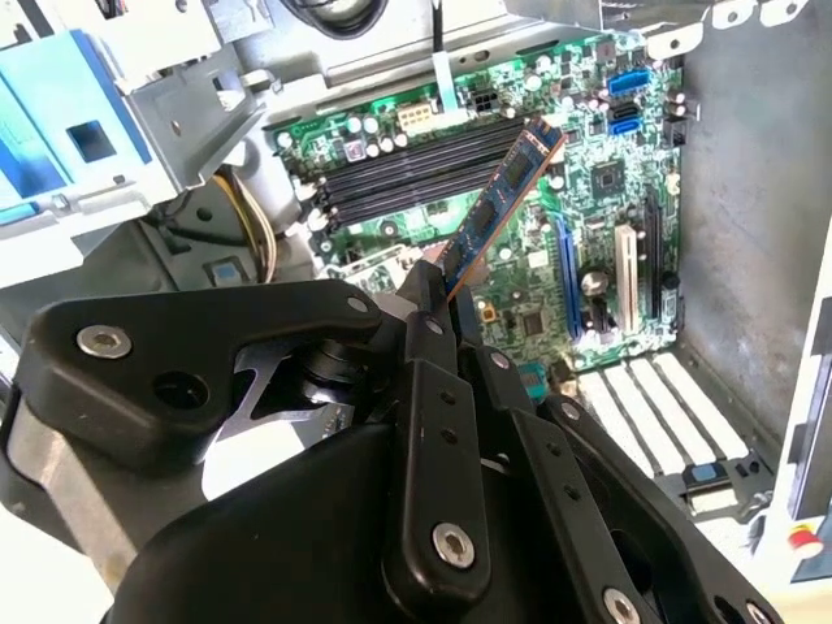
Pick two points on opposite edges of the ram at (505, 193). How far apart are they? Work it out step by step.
Real span: about 5.2 cm
Edges: (444, 284), (550, 126)
Apparent span = sqrt((550 - 444)^2 + (284 - 126)^2) = 190 px
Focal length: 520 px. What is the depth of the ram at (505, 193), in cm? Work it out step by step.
Depth = focal length * real span / apparent span = 520 * 5.2 / 190 = 14.2 cm
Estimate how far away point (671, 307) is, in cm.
39.3
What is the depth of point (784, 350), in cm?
28.3
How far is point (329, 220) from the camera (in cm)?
32.8
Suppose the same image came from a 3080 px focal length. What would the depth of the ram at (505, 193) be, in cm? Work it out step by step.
Depth = focal length * real span / apparent span = 3080 * 5.2 / 190 = 84.3 cm
